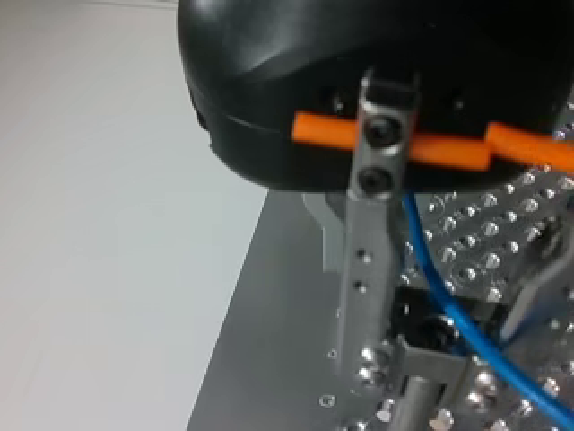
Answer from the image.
<question>please estimate depth for the clip at pixel (424,365)</question>
<answer>roughly 8.8cm</answer>
<question>i need the depth for the surface at (565,246)</question>
<answer>roughly 6.3cm</answer>
<question>Compute the depth difference, the surface at (22,300) minus the surface at (375,245).</question>
<answer>roughly 18.7cm</answer>
<question>Camera distance of the surface at (363,252)?</question>
<answer>roughly 7.2cm</answer>
<question>From the camera, how far is the surface at (178,313)?</question>
<answer>roughly 24.7cm</answer>
